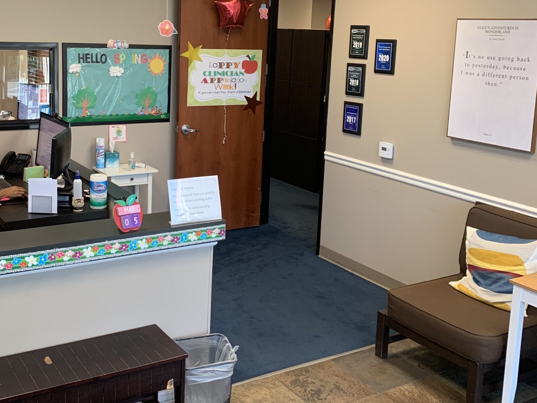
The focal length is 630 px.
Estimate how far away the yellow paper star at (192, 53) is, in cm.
522.7
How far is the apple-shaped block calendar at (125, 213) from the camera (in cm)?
266.8
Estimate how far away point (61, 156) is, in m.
3.79
